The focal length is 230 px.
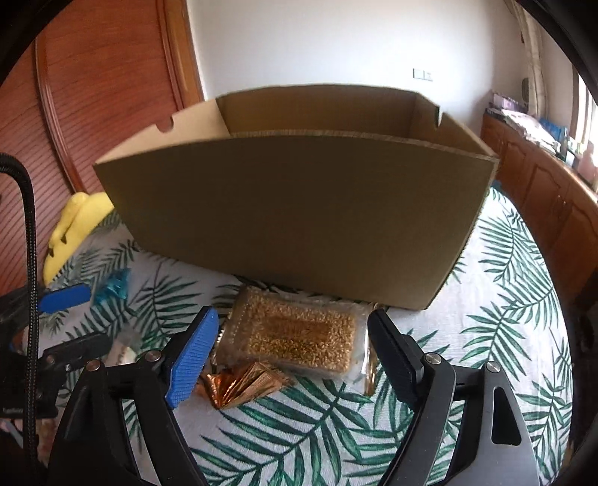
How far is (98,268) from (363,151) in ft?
1.047

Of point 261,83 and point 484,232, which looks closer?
point 484,232

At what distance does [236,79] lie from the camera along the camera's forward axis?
1592 mm

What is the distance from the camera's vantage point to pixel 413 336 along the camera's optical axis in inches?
5.33

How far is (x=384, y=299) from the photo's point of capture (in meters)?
0.149

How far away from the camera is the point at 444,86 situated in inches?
45.90

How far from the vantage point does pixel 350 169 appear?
89 mm

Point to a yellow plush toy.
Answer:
[75, 224]

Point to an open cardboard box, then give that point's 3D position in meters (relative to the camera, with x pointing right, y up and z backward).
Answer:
(299, 217), at (0.003, 0.016, -0.118)

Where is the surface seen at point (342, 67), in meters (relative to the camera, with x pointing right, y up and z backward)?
(0.380, 1.392, -1.347)

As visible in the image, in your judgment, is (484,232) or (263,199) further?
(484,232)

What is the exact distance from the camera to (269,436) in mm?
101

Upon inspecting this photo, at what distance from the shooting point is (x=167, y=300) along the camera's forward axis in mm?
179

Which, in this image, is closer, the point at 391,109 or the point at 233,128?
the point at 391,109

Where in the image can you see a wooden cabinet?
(542, 209)

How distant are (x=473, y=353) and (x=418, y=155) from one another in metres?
0.144

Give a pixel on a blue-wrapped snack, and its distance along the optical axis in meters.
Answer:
(112, 286), 0.176 meters

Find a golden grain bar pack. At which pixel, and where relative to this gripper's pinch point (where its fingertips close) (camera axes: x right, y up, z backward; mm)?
[299,337], offset (3, -16, 1)

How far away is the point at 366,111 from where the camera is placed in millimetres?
249

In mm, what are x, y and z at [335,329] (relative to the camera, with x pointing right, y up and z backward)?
(25, -48, -128)

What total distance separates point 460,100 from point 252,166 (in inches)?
81.69

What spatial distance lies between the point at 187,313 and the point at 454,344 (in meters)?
0.207

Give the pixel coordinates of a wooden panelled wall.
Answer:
(93, 94)
